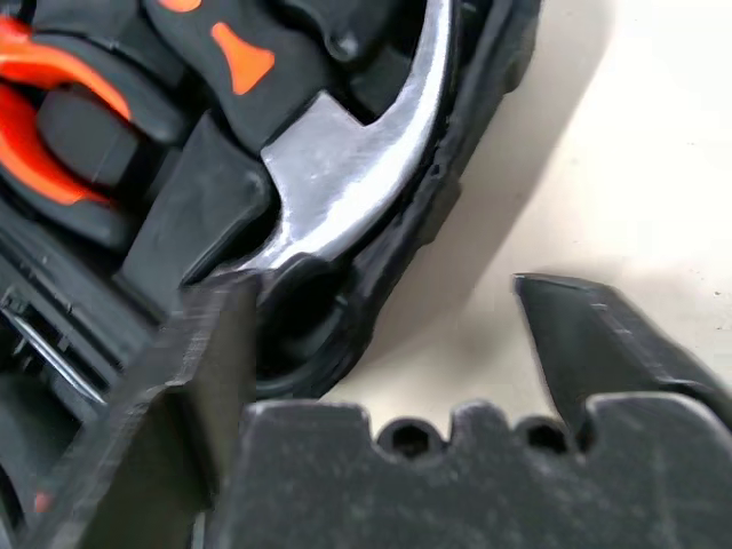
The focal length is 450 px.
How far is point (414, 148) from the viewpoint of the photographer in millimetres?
104

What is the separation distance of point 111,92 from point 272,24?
0.056 meters

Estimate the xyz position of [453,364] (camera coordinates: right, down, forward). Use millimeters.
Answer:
(24, 24, 116)

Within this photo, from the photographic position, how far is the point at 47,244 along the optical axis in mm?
143

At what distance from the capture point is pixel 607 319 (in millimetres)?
73

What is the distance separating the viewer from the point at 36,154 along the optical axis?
14.4 cm

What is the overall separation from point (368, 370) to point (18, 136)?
0.135 metres

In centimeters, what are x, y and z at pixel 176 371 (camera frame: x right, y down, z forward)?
(-2.5, 1.4, 6.2)

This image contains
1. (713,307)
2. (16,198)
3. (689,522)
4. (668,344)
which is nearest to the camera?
(689,522)

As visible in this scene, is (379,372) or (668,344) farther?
(379,372)

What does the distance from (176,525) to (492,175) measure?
0.100 m

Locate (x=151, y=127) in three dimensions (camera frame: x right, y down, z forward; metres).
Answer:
(-0.062, -0.043, 0.134)

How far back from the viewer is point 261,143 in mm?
120

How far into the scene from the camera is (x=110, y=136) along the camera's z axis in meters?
0.137

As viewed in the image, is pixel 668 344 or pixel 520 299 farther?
pixel 520 299

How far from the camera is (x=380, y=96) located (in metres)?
0.114

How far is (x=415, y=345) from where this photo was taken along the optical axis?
0.393ft

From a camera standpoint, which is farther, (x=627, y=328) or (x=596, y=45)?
(x=596, y=45)

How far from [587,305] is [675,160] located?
5.3cm

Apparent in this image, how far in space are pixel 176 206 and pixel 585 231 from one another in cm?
10.7

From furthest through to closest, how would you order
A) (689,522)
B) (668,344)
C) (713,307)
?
(713,307) > (668,344) > (689,522)

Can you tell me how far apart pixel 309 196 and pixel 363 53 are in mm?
38

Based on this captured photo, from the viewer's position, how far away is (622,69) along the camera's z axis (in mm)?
110
